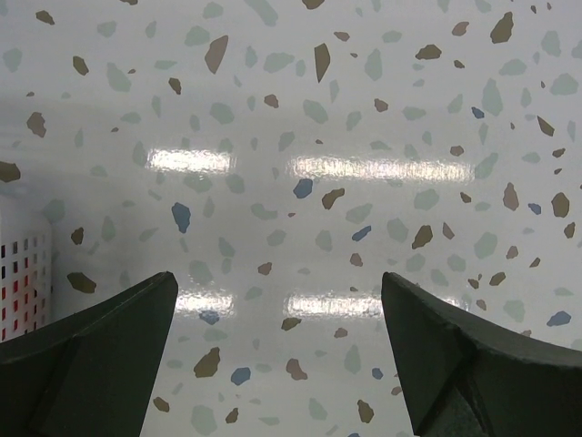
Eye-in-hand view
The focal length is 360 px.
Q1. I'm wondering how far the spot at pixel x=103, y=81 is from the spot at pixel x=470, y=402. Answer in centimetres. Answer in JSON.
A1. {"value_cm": 27.6}

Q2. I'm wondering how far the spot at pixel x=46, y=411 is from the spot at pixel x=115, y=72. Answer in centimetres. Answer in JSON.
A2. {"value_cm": 23.6}

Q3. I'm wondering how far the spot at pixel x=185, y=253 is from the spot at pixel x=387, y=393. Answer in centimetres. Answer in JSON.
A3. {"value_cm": 18.4}

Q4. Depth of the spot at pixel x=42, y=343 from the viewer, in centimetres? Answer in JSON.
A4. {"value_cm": 7.6}

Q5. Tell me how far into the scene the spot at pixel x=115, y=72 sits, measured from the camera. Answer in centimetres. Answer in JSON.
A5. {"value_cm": 24.3}

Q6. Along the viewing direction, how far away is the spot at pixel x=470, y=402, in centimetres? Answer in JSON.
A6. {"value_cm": 7.6}

